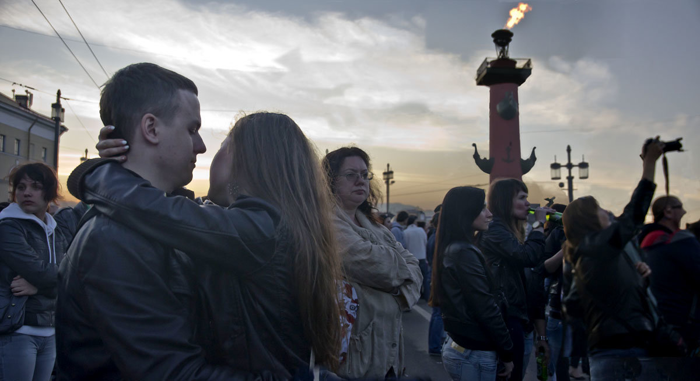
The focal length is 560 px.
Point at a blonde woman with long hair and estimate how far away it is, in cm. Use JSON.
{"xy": [249, 245], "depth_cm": 130.8}
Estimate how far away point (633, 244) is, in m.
1.456
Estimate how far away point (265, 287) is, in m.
1.365
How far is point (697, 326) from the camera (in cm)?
150.0
